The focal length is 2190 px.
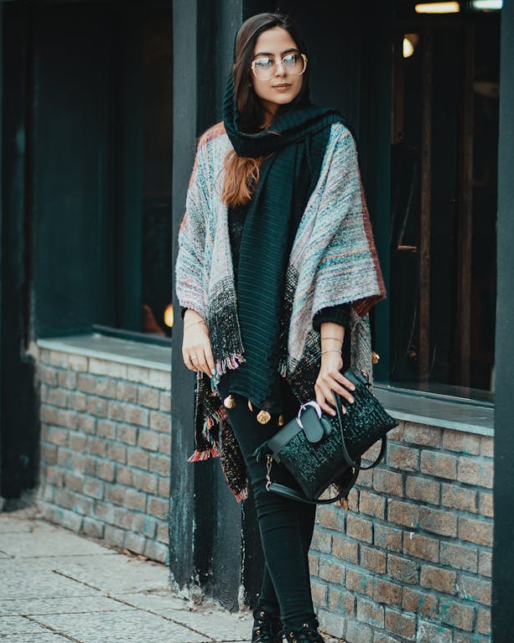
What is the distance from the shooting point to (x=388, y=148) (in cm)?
821

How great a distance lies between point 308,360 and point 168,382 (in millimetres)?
3049

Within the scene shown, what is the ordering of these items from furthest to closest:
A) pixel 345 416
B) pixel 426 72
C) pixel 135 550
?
pixel 135 550, pixel 426 72, pixel 345 416

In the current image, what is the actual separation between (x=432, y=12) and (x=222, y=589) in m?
2.35

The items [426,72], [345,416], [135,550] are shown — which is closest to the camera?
[345,416]

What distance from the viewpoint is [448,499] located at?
23.3 feet

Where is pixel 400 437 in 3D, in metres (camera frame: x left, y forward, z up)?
(-0.49, 7.43, -0.39)

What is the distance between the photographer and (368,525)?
25.1ft

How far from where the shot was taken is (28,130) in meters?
11.0

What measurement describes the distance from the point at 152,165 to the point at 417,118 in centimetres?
279

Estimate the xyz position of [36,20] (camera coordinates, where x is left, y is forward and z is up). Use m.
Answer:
(1.10, 10.93, 1.50)

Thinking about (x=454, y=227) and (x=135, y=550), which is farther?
(x=135, y=550)

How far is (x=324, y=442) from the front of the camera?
20.7 ft

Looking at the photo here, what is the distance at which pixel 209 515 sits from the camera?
8.54 metres

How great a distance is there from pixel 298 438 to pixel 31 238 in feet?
16.2

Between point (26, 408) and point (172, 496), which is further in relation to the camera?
point (26, 408)

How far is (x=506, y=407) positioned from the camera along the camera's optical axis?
20.7ft

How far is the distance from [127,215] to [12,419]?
46.9 inches

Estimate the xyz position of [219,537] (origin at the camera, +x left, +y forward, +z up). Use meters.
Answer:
(0.15, 8.48, -0.84)

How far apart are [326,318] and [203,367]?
0.53m

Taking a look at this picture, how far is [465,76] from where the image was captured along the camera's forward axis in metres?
7.89

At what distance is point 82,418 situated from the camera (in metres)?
10.6

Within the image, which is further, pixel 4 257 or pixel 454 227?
pixel 4 257
